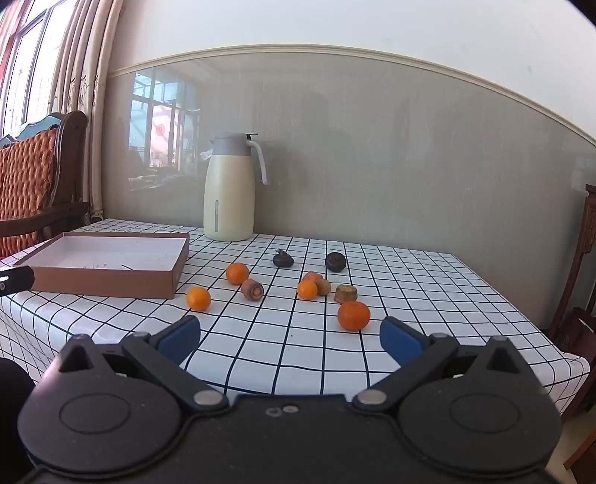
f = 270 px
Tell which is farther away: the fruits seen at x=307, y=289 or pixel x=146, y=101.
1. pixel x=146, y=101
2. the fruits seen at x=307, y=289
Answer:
1.
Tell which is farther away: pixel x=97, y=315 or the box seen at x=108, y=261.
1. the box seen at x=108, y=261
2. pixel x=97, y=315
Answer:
1.
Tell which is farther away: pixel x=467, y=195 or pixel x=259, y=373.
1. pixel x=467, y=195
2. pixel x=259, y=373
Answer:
1.
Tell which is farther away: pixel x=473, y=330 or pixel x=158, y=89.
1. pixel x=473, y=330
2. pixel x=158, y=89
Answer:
2.
